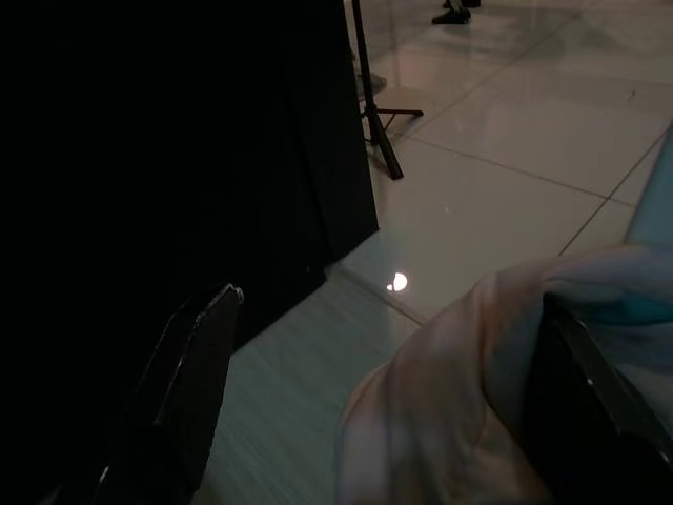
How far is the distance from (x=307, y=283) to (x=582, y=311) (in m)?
0.890

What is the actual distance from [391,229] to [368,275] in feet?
0.570

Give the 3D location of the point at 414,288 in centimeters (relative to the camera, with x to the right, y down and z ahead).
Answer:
(16.0, 8.1, 94.5)

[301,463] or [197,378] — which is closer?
[197,378]

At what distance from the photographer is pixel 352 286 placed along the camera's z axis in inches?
39.07

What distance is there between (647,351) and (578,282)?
22 mm

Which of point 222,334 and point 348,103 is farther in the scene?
point 348,103

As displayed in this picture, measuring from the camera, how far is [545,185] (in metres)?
1.140

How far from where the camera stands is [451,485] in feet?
0.323

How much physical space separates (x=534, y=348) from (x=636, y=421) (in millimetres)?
21

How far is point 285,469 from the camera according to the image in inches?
28.07

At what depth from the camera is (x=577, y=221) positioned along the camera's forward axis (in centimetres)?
99.9

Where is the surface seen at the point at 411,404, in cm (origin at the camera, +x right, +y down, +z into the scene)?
(1.8, 4.0, 11.2)

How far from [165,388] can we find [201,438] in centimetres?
1.5

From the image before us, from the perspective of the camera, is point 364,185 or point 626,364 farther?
point 364,185

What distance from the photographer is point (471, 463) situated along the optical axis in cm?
9.7

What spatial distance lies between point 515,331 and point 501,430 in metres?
0.022

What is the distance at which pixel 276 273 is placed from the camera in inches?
35.03

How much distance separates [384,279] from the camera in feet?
3.231

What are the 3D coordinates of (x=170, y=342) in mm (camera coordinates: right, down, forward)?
(-31, 16, 77)

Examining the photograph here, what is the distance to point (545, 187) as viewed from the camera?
3.713 ft
